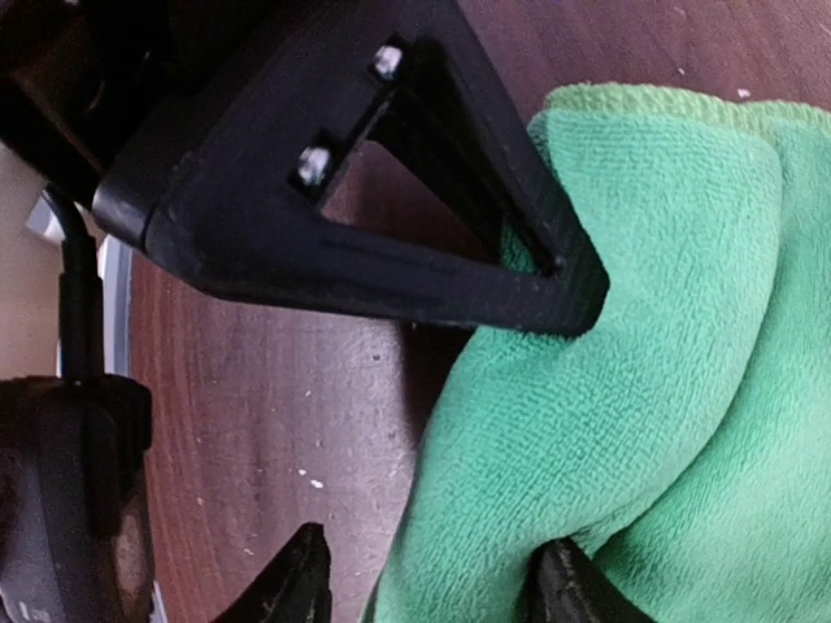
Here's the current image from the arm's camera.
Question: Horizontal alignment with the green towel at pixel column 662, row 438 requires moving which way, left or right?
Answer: To bring the tool in line with the green towel, nudge it right.

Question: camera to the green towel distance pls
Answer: Along the camera's viewing axis, the green towel is 2.7 in out.

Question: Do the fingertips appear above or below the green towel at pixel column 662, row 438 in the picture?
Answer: In the picture, the fingertips are below the green towel at pixel column 662, row 438.

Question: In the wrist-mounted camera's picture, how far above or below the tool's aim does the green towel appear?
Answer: On the wrist cam picture, the green towel is away from where the fingers aim, vertically, by 1.5 in up.

